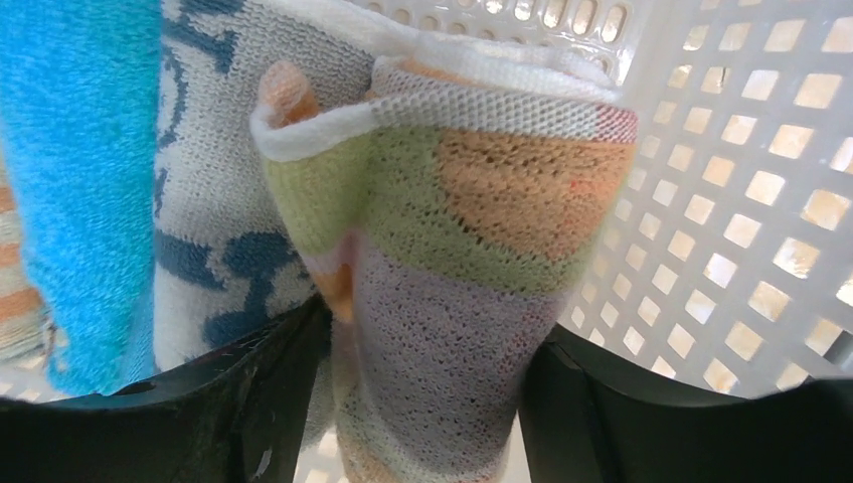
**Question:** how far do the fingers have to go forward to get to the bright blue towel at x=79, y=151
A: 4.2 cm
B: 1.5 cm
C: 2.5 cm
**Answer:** B

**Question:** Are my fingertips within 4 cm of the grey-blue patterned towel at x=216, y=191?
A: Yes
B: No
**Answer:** B

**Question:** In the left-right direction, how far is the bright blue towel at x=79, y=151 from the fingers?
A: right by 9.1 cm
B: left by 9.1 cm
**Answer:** B

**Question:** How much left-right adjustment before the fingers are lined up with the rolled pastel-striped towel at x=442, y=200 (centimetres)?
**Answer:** Right by 0.7 cm

